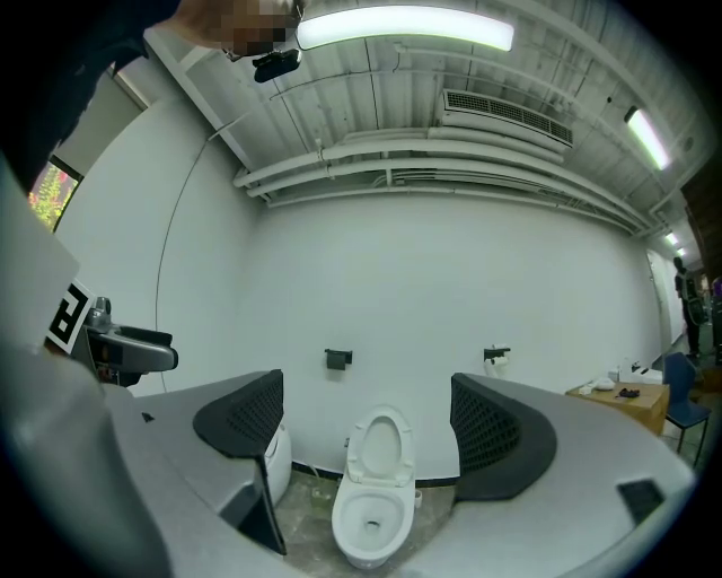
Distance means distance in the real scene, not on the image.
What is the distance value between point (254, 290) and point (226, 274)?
0.310 metres

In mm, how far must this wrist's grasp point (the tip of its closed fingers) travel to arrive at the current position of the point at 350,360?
1137

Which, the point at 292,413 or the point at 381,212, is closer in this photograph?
the point at 292,413

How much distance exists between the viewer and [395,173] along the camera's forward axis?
1.332 meters

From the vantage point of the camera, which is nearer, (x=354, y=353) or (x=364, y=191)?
(x=354, y=353)

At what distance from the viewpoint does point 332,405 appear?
1.093 meters

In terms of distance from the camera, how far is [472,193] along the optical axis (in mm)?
1285

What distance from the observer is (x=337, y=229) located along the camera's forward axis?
58.09 inches

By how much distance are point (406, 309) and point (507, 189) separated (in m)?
1.656

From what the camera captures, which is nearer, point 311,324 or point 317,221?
point 311,324

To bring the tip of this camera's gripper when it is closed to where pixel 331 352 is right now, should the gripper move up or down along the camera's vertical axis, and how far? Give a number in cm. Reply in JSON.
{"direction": "down", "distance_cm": 35.6}

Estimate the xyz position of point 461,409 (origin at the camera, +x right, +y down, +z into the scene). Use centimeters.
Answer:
(4.9, 5.8, 6.8)

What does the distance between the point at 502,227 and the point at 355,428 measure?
76.12 inches

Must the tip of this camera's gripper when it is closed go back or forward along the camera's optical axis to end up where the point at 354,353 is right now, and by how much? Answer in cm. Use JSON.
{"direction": "forward", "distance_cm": 106.7}

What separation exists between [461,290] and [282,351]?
148.5 centimetres

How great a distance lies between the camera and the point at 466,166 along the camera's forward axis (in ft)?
3.531

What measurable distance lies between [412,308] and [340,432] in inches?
41.88

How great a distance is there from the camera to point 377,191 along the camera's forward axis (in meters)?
1.433

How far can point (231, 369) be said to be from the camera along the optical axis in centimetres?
128.8

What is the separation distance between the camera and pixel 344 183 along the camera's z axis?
1.644 meters

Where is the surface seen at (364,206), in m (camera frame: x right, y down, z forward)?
(0.018, -0.822, 1.503)

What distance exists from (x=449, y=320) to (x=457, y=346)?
193 millimetres

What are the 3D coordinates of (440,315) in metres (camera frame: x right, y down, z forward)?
(0.557, 0.166, 1.149)

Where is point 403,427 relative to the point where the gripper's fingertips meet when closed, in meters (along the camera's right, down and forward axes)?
(0.219, 0.658, 0.636)

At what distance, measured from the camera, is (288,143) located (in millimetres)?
1248
